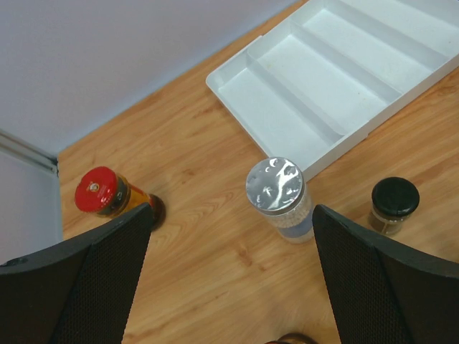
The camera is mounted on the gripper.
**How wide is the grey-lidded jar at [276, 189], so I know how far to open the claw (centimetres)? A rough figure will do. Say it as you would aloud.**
five centimetres

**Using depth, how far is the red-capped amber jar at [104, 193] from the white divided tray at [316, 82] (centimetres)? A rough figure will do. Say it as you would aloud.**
thirty-eight centimetres

